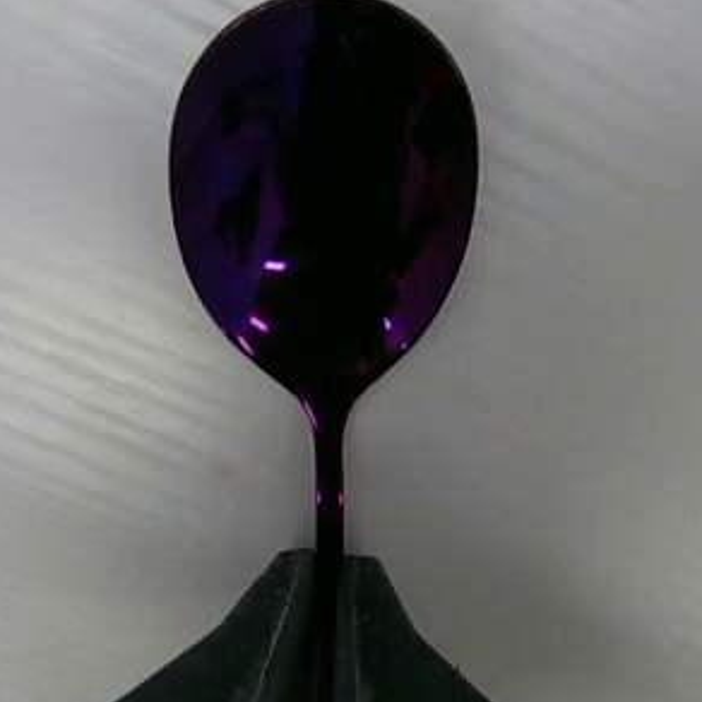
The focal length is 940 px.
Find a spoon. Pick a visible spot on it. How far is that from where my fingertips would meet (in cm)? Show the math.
Where the fingertips would meet: pixel (330, 575), depth ≈ 14.9 cm
Spoon: pixel (323, 191), depth ≈ 11.4 cm
Ahead = object depth - fingertip depth = 11.4 - 14.9 = -3.5 cm
Right of the fingertips ≈ 0.0 cm
Down from the fingertips ≈ -5.0 cm
Straight-line distance = sqrt(ahead^2 + right^2 + down^2) = sqrt((-3.5)^2 + 0.0^2 + (-5.0)^2) = 6.1 cm
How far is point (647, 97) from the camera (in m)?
0.128
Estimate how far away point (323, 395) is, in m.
0.127
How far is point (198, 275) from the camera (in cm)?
12.1
